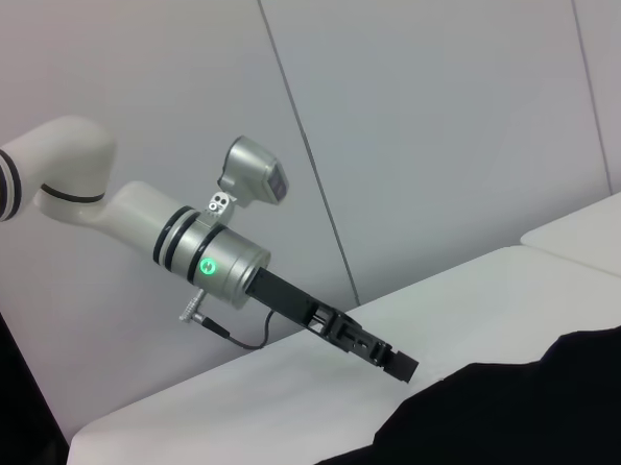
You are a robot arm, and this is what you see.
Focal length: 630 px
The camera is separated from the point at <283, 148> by 0.820 metres.
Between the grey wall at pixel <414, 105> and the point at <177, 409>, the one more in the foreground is the point at <177, 409>.
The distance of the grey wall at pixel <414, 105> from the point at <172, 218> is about 0.429 metres.
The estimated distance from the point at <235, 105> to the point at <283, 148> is 0.081 metres.
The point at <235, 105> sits 0.794 metres from the camera.
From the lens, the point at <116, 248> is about 0.793 metres away.
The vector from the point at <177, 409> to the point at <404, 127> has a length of 0.455 metres.
